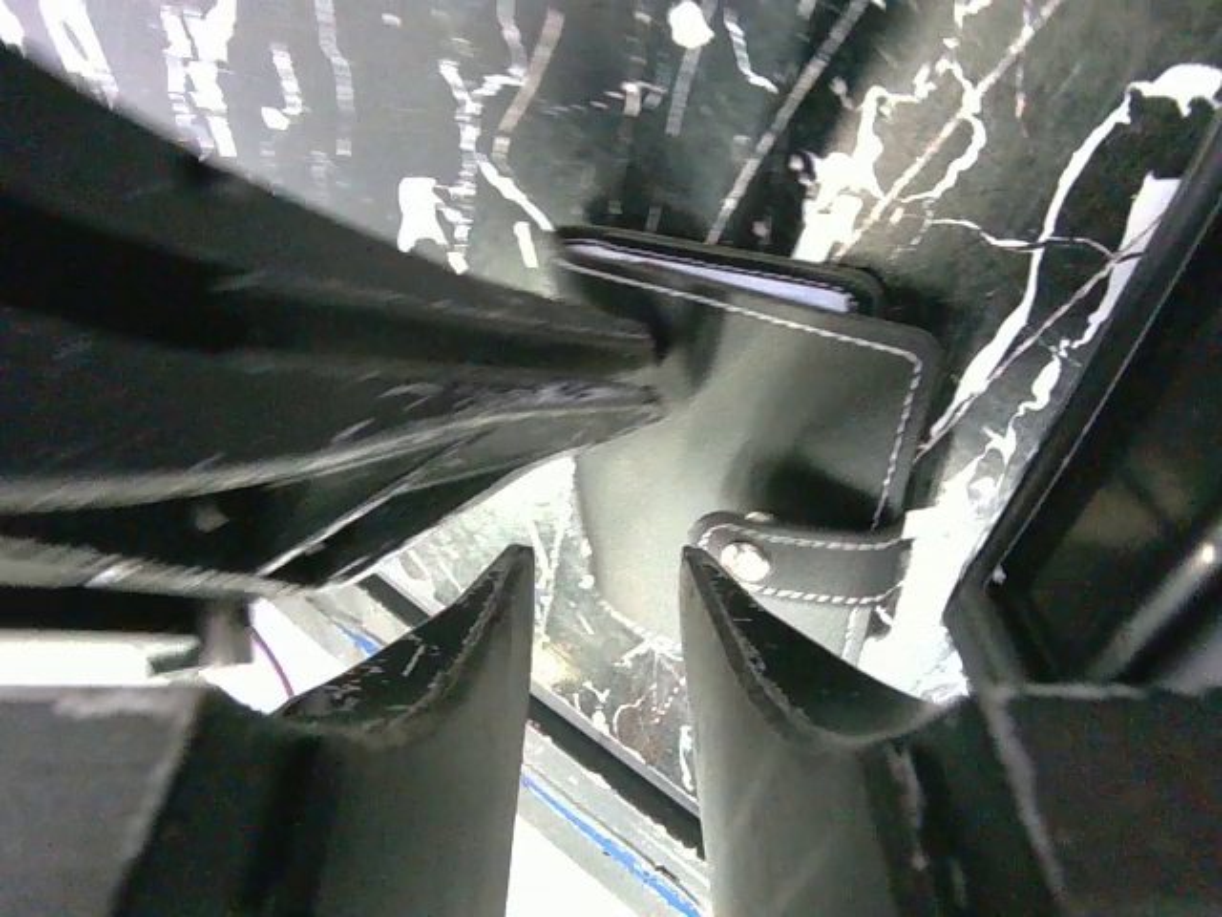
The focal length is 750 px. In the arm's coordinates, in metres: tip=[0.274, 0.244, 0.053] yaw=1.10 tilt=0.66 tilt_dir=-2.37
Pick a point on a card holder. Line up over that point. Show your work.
Card holder: pixel (774, 467)
Going straight down, the gripper lands at: (684, 490)
Error right in the image ≈ 0.019 m
Error up in the image ≈ 0.015 m
Image right, in the arm's axes = (cos(yaw), sin(yaw)) = (cos(1.10), sin(1.10)) = (0.454, 0.891)
Image up, in the arm's axes = (-sin(yaw), cos(yaw)) = (-0.891, 0.454)
Move = error right · image right + error up · image up = 0.019 · (0.454, 0.891) + 0.015 · (-0.891, 0.454) = (-0.005, 0.024) m
Target = tip + move = (0.274, 0.244) + (-0.005, 0.024) = (0.269, 0.268) m
Length of the move = √((-0.005)² + 0.024²) = 0.025 m
Already lined up (within 0.02 m)? 0.025 ≥ 0.02, so no
